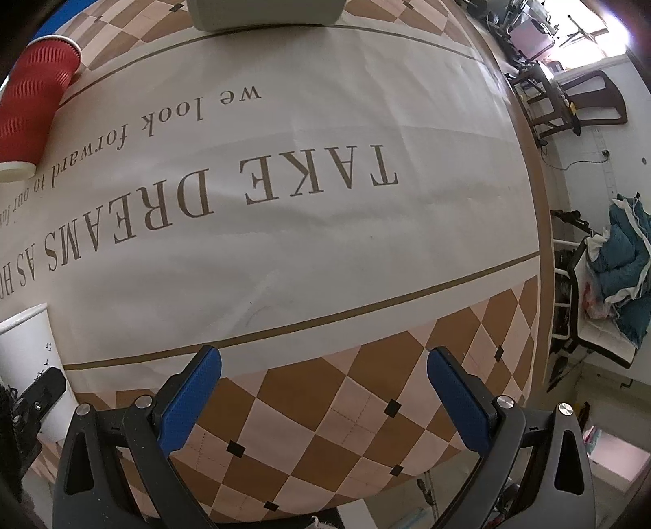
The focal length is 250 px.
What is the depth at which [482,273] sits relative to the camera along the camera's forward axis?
175 mm

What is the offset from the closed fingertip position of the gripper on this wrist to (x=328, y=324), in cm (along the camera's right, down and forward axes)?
(0.2, -0.8, 2.2)

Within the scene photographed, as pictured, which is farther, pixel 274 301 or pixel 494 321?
pixel 494 321

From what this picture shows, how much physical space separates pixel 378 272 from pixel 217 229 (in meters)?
0.100

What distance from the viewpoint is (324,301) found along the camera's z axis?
0.488 feet

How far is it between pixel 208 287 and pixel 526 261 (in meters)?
0.276

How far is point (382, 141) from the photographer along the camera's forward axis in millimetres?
147

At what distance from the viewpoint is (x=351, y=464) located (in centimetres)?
16.7

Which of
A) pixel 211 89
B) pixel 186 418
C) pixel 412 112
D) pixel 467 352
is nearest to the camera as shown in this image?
pixel 186 418

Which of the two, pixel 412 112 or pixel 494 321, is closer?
pixel 412 112

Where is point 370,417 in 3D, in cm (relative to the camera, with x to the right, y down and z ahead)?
(3.5, 10.5, 16.5)

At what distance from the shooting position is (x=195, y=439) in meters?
0.138

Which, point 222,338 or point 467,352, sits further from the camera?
point 467,352

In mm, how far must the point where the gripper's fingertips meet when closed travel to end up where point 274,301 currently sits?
39

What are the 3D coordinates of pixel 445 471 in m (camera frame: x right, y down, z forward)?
(0.142, 0.226, 0.200)

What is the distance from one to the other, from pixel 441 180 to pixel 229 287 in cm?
16.1

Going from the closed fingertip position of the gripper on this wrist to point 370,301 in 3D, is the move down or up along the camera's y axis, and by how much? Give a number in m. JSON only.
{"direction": "up", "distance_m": 0.021}

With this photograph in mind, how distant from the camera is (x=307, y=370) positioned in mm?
151

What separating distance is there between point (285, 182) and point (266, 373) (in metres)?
0.116

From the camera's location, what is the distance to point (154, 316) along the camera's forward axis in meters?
0.127

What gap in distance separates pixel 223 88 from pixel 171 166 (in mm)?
63

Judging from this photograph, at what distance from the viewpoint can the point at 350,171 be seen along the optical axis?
0.145 meters

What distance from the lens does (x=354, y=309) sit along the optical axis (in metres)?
0.153

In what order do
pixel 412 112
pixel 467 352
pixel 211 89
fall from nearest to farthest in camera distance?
pixel 211 89
pixel 412 112
pixel 467 352

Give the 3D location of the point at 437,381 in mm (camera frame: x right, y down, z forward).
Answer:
(51, 47, 97)

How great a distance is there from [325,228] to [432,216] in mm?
78

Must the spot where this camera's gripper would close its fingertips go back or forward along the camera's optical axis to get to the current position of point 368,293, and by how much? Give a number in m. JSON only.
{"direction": "forward", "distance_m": 0.025}
